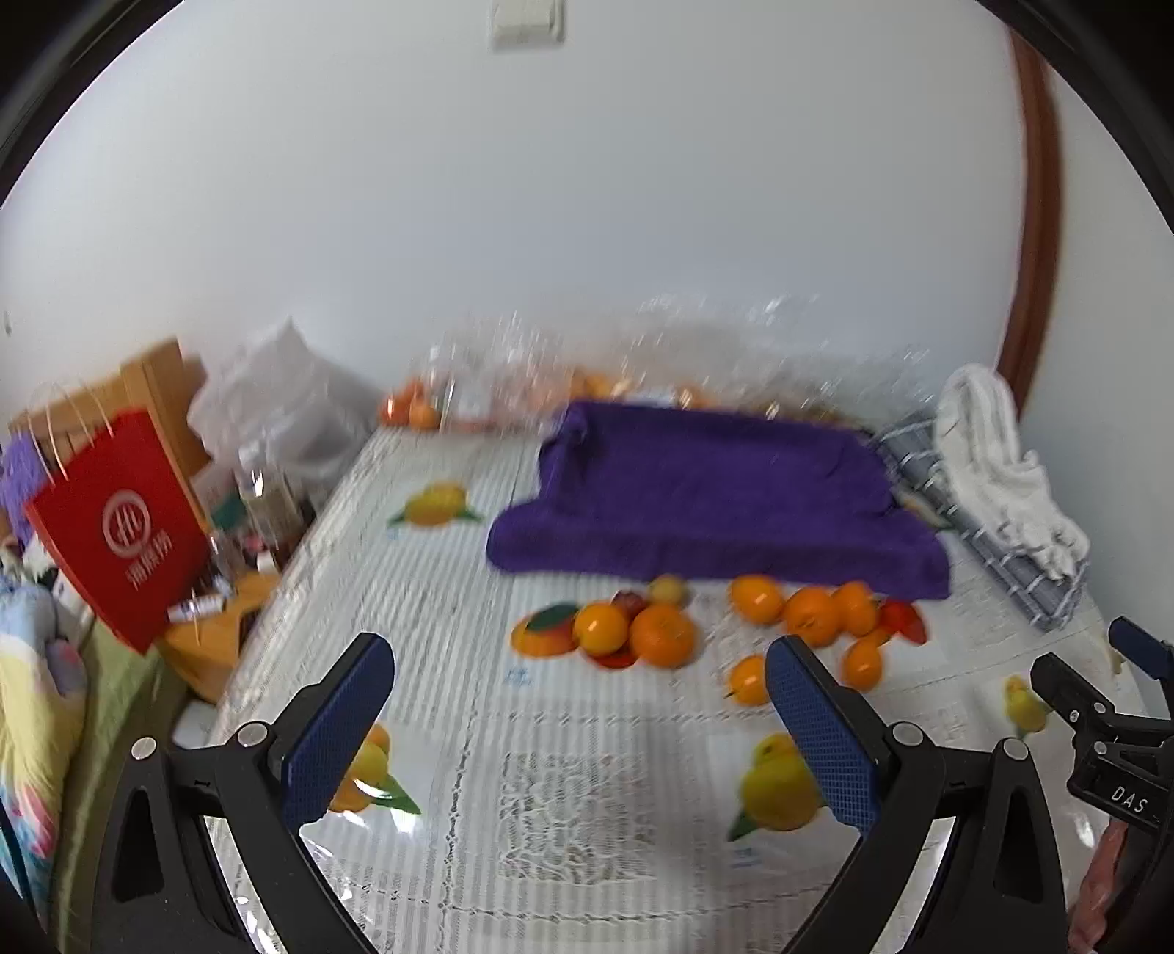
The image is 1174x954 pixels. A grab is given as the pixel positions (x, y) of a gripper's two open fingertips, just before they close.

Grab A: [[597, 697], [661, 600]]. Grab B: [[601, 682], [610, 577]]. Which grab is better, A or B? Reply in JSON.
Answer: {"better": "B", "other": "finger_hits_object"}

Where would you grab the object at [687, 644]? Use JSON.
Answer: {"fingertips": [[635, 585], [664, 675]]}

